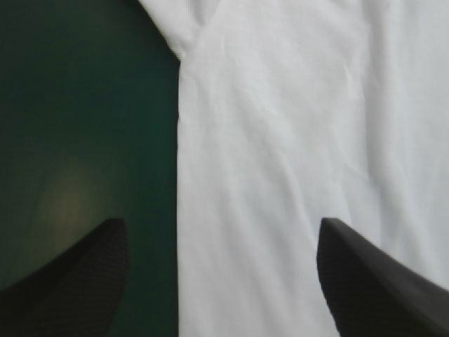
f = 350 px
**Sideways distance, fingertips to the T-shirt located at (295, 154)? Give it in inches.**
1.9 in to the right

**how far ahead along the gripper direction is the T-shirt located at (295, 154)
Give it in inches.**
~4.7 in

